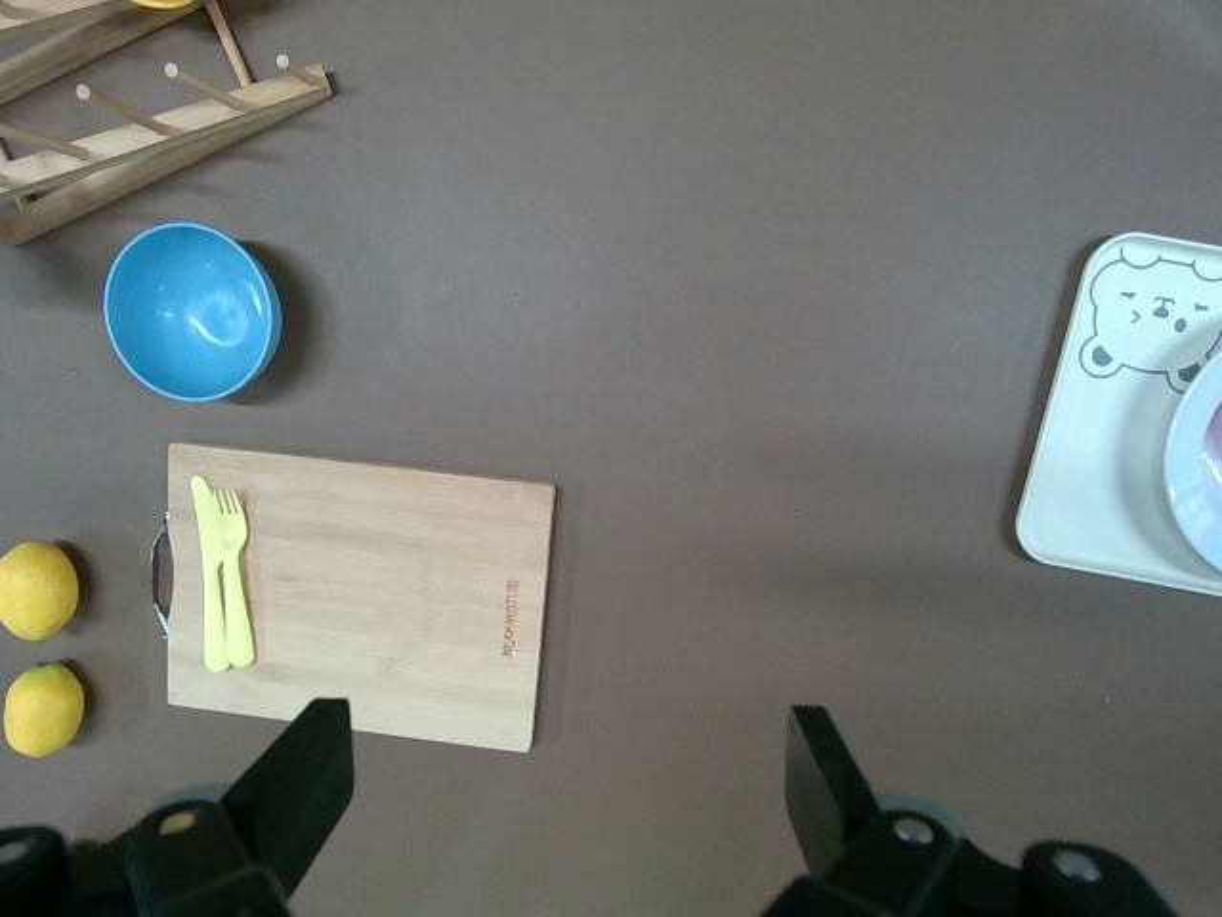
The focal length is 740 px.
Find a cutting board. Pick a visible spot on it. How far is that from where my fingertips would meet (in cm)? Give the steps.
Where the fingertips would meet: at (570, 746), depth ~ 16.4 cm
Cutting board: at (396, 581), depth ~ 62.4 cm
Forward = object depth - fingertip depth = 62.4 - 16.4 = 46.0 cm
Right of the fingertips ~ -17.6 cm
Down from the fingertips ~ 3.5 cm
Straight-line distance = sqrt(forward**2 + right**2 + down**2) = sqrt(46.0**2 + (-17.6)**2 + 3.5**2) = 49.4 cm
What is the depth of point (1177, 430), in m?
0.58
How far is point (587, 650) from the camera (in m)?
0.64
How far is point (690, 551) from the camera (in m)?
0.62
